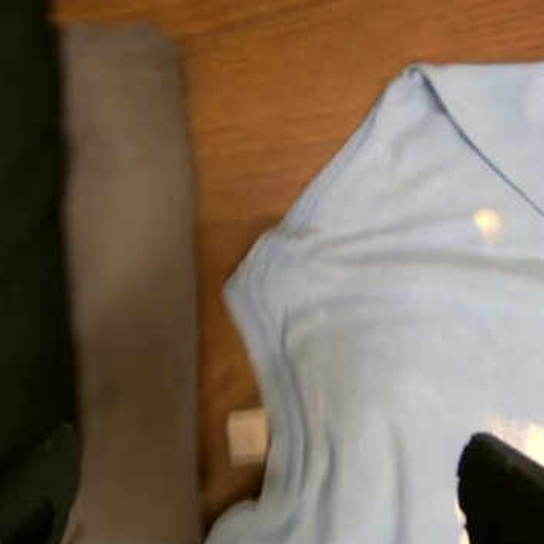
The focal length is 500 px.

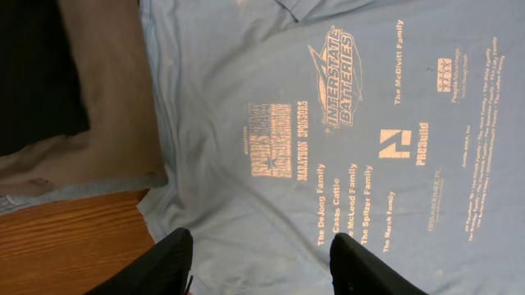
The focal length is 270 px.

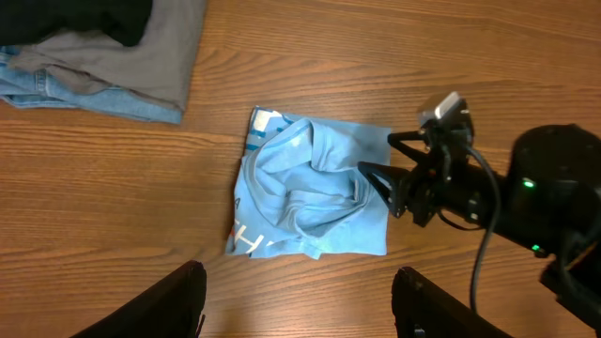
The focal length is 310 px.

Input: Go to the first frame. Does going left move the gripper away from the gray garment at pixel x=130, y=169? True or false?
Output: false
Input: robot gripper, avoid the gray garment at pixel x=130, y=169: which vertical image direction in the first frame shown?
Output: down
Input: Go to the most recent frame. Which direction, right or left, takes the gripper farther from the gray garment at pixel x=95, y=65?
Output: right
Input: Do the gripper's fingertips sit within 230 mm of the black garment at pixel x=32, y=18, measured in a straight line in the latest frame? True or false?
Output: false
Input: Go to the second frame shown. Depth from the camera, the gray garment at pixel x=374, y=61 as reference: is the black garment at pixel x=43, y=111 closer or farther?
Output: closer
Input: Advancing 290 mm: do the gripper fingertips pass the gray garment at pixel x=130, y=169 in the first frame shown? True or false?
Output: true
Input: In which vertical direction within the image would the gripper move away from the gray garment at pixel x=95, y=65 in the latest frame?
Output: down
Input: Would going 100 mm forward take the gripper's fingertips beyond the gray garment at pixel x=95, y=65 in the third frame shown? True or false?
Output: false
